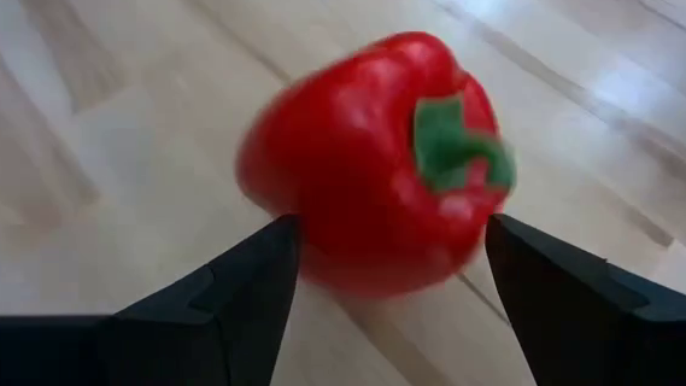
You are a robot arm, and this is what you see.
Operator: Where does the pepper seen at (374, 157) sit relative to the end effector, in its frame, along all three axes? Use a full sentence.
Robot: In the end effector's own frame, reaching the pepper seen at (374, 157) takes a move of 0.3 inches to the left, 1.0 inches up and 0.2 inches back.
